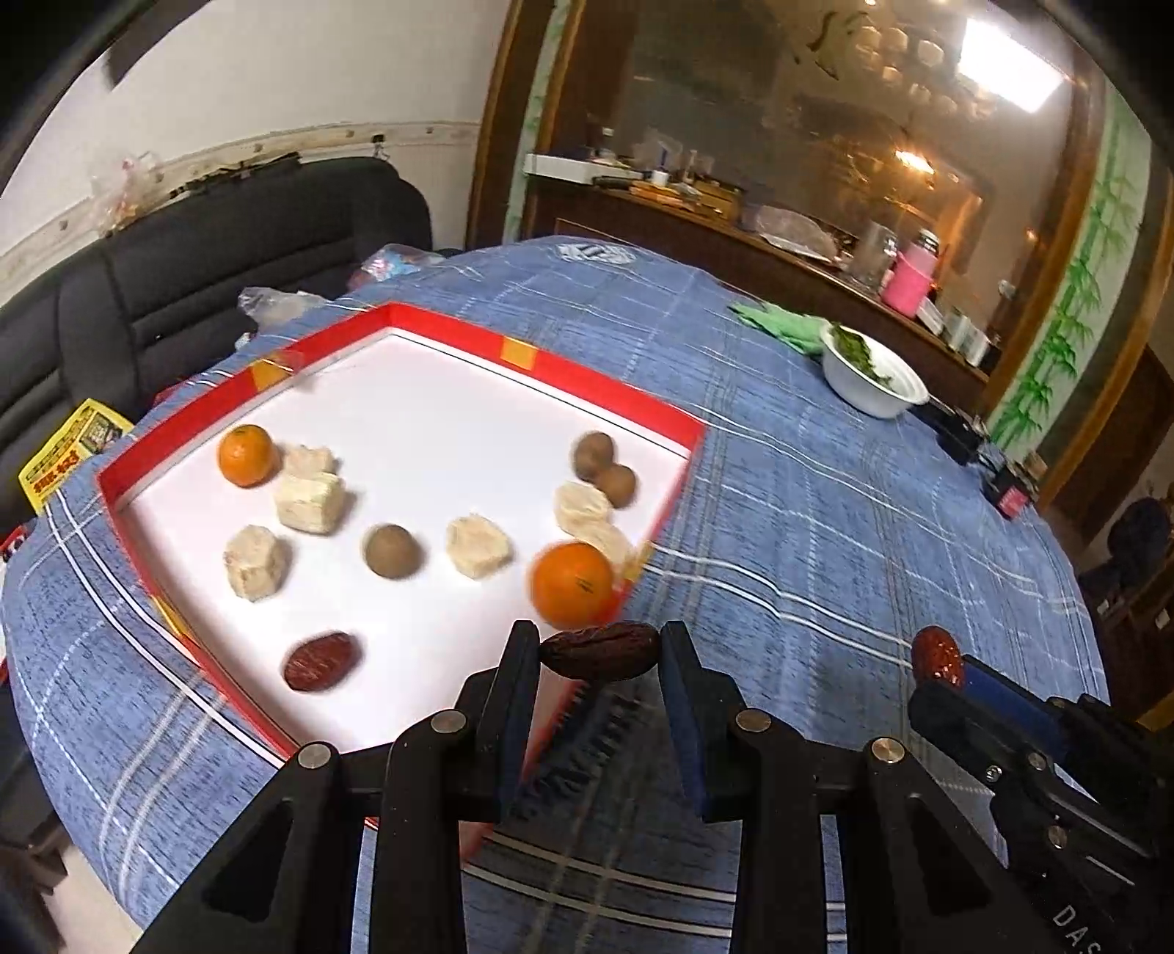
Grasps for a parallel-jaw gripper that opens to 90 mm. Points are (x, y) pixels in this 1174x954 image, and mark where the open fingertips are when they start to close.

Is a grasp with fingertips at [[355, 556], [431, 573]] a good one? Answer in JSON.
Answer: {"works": true}

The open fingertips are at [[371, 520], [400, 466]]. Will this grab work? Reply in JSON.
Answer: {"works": false, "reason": "misses"}

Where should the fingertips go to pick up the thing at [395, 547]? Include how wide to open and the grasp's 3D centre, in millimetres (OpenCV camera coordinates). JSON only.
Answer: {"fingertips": [[360, 539], [427, 587]], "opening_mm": 40, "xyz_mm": [-83, 17, 176]}

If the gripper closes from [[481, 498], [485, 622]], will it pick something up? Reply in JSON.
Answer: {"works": true}

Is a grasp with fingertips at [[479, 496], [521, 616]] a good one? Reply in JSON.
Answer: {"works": false, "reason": "blocked"}

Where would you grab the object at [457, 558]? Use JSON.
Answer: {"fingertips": [[470, 510], [487, 605]]}

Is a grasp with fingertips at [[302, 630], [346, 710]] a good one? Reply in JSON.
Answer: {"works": true}

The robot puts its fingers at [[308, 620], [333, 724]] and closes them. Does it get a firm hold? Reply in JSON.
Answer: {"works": true}

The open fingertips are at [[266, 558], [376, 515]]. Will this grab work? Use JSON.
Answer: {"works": false, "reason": "slips"}

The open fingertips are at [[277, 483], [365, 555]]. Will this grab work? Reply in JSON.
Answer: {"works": true}

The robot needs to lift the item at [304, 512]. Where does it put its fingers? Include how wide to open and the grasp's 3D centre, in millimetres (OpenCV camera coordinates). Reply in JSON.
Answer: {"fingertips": [[261, 536], [368, 496]], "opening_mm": 56, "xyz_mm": [-125, -3, 179]}

